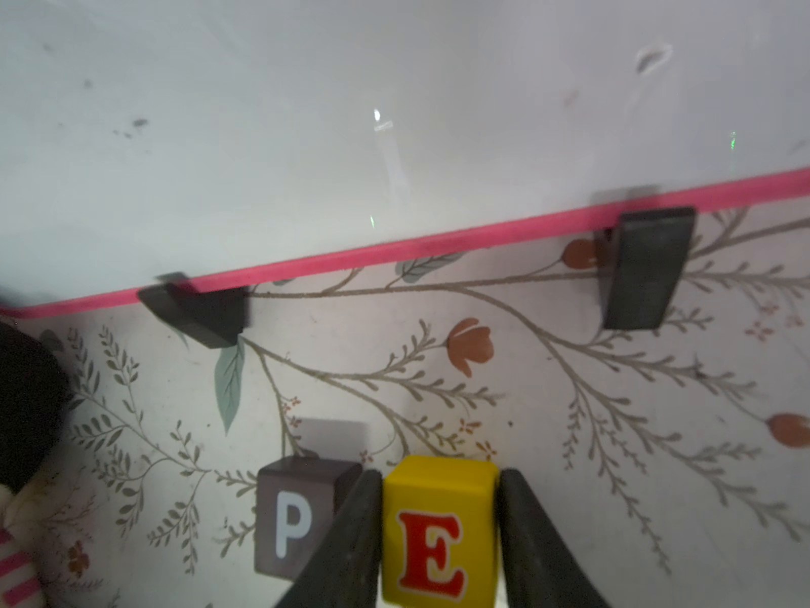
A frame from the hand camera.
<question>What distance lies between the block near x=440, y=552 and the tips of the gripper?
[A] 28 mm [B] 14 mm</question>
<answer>B</answer>
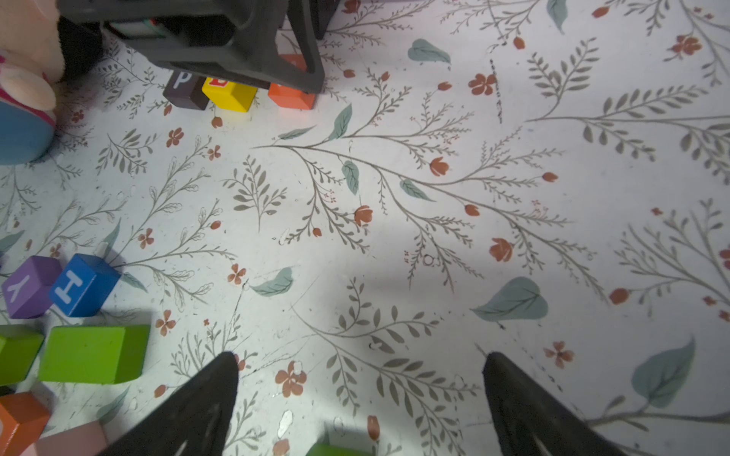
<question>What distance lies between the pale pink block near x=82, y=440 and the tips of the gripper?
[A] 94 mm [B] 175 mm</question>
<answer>B</answer>
